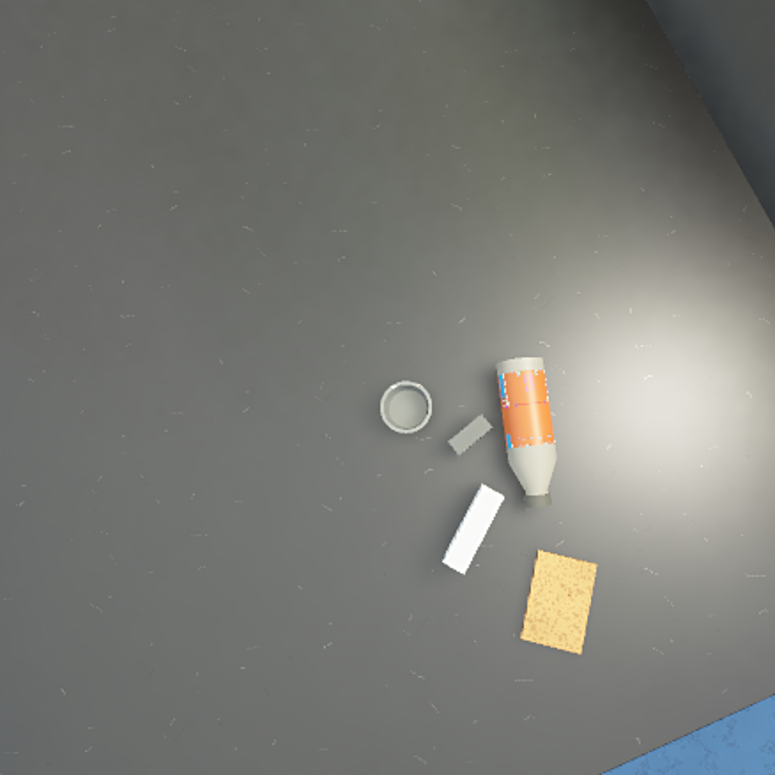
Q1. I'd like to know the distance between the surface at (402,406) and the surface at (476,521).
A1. 6.7 inches.

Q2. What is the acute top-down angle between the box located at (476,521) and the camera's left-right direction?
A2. 60°.

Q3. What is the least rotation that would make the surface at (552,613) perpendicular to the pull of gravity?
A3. 0°.

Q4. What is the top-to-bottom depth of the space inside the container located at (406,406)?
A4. 1.0 inches.

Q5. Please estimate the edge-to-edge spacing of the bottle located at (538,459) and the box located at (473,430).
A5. 0.6 inches.

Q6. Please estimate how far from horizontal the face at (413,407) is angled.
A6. 0°.

